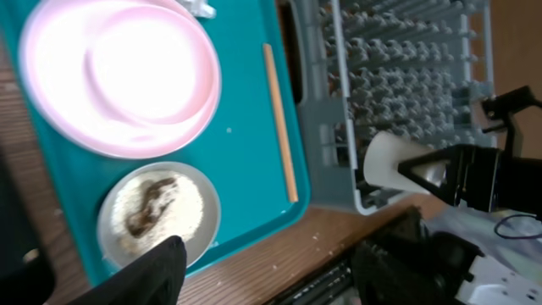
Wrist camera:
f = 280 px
the bowl at (117, 255) lateral displacement ... left 15.8 cm
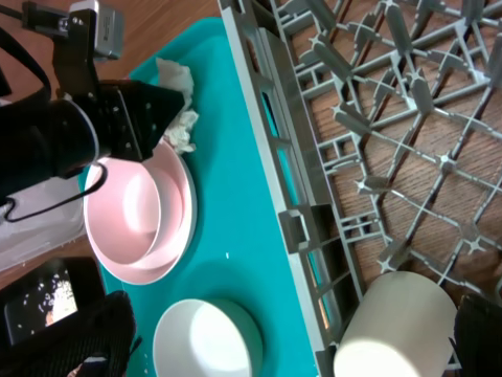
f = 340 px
the bowl at (208, 345) lateral displacement ... left 9.6 cm
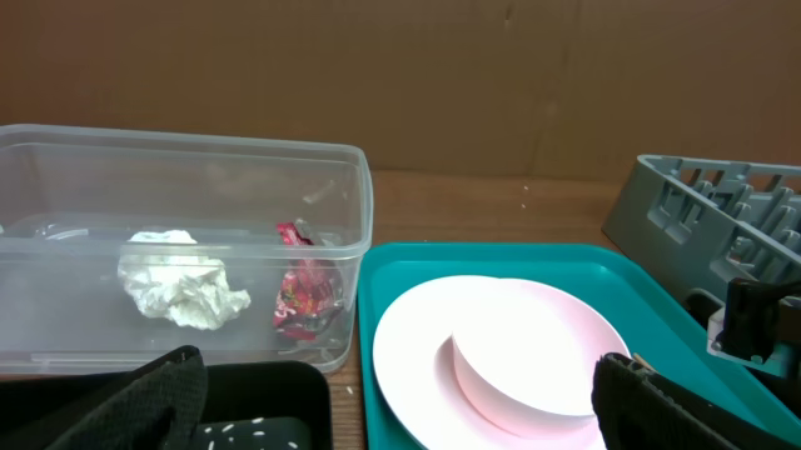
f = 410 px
the bowl at (532, 336) lateral displacement ... right 10.3 cm
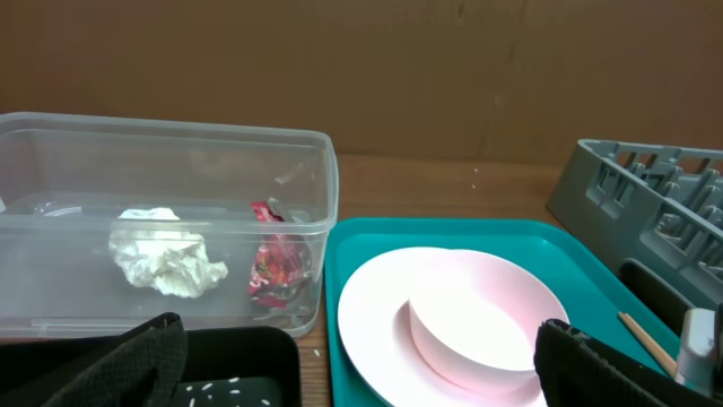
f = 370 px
the white-pink plate at (392, 367) lateral displacement ... right 2.2 cm
